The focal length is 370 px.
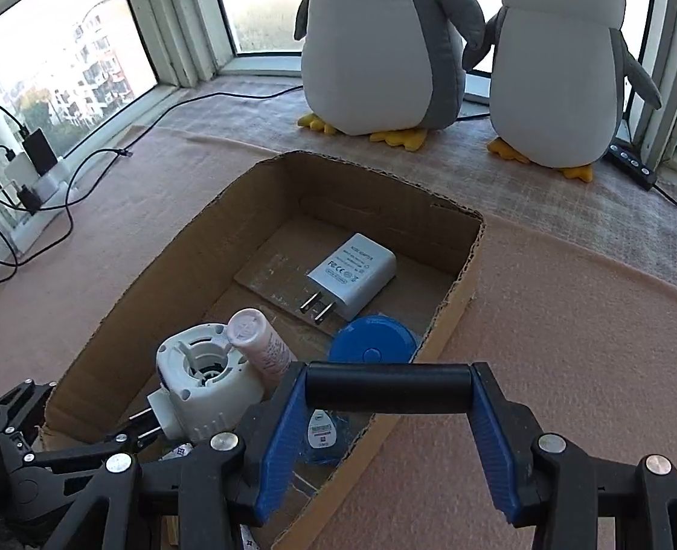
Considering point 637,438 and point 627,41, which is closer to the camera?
point 637,438

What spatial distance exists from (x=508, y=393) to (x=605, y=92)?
242mm

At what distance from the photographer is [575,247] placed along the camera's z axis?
237mm

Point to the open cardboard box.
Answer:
(463, 290)

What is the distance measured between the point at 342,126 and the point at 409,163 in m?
0.088

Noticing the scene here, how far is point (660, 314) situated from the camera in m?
0.188

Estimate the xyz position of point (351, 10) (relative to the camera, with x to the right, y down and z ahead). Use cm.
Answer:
(0.3, -23.6, 27.3)

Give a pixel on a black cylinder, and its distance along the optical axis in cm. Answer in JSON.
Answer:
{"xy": [388, 387], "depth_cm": 10.9}

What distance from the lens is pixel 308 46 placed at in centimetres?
33.0

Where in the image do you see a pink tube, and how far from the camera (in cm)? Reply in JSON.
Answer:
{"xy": [259, 341], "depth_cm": 16.0}

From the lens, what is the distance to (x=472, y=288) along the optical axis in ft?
0.688

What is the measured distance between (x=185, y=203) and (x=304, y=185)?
0.157 metres

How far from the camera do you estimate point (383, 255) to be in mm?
228

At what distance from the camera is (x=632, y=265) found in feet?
0.720

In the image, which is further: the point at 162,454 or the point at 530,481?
the point at 162,454

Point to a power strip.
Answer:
(38, 192)

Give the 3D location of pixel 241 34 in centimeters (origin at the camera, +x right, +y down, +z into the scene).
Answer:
(-18.6, -42.4, 55.0)

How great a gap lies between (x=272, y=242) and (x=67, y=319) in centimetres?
23.5

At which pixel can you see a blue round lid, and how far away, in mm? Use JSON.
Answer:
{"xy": [370, 345], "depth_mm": 202}

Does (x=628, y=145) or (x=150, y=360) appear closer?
(x=150, y=360)

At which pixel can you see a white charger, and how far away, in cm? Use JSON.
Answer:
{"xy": [352, 274], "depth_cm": 22.2}

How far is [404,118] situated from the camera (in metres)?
0.331

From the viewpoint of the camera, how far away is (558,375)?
18.8 centimetres
